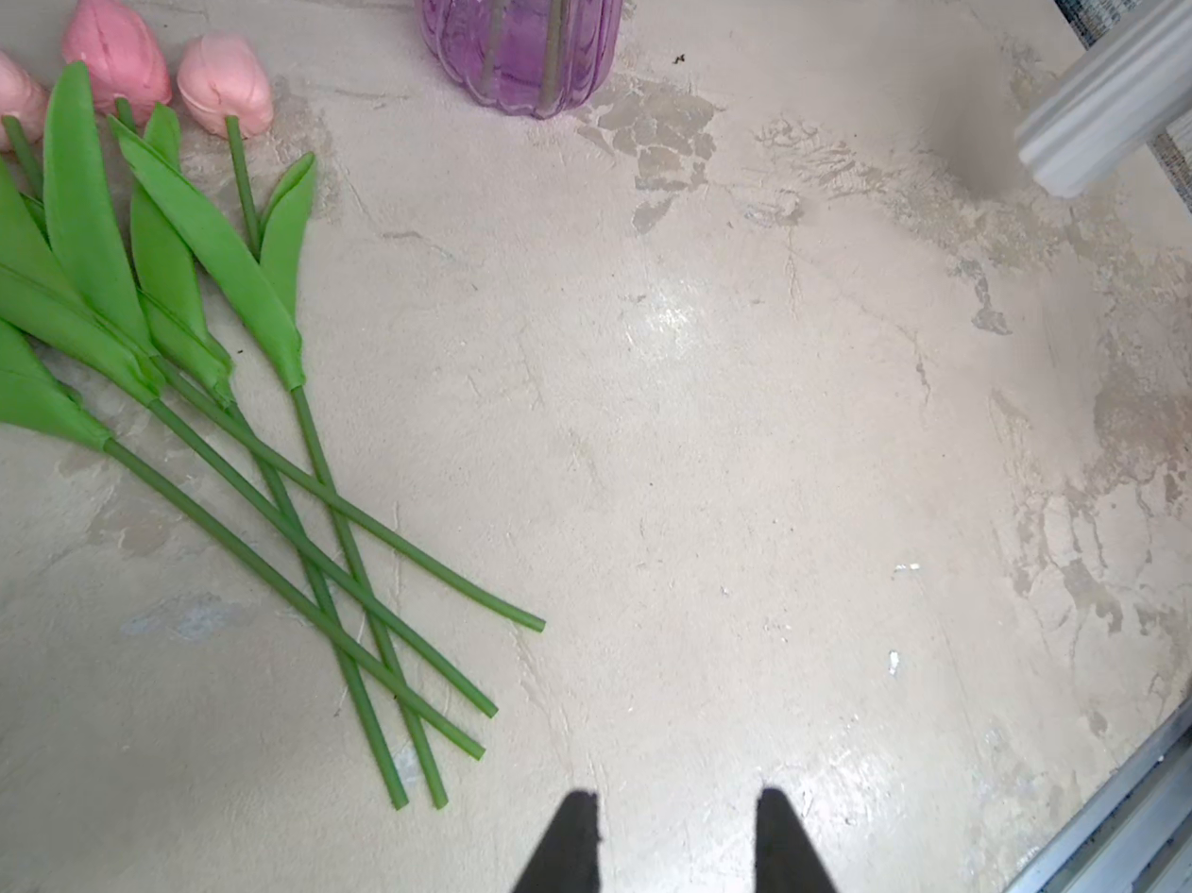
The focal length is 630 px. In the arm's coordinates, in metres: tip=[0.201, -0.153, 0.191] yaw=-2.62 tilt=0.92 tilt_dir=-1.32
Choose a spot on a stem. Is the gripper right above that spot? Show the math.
Stem: pixel (117, 451)
Where the gripper would land: (534, 780)
Gap right in the picture ~ -0.162 m
Gap up in the picture ~ 0.106 m
Picture right, in the arm's axes = (cos(yaw), sin(yaw)) = (cos(-2.62), sin(-2.62)) = (-0.867, -0.498)
Picture up, in the arm's axes = (-sin(yaw), cos(yaw)) = (0.498, -0.867)
Move = gap right * picture right + gap up * picture up = -0.162 * (-0.867, -0.498) + 0.106 * (0.498, -0.867) = (0.193, -0.011) m
New position = tip + move = (0.201, -0.153) + (0.193, -0.011) = (0.394, -0.164) m
Distance to move = sqrt(0.193**2 + (-0.011)**2) = 0.193 m
Lined up (within 0.02 m)? 0.193 >= 0.02, so no
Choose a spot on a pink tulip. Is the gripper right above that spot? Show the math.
Pink tulip: pixel (110, 39)
Where the gripper would land: (534, 780)
Gap right in the picture ~ -0.194 m
Gap up in the picture ~ 0.257 m
Picture right, in the arm's axes = (cos(yaw), sin(yaw)) = (cos(-2.62), sin(-2.62)) = (-0.867, -0.498)
Picture up, in the arm's axes = (-sin(yaw), cos(yaw)) = (0.498, -0.867)
Move = gap right * picture right + gap up * picture up = -0.194 * (-0.867, -0.498) + 0.257 * (0.498, -0.867) = (0.296, -0.126) m
New position = tip + move = (0.201, -0.153) + (0.296, -0.126) = (0.497, -0.279) m
Distance to move = sqrt(0.296**2 + (-0.126)**2) = 0.322 m
Lined up (within 0.02 m)? 0.322 >= 0.02, so no
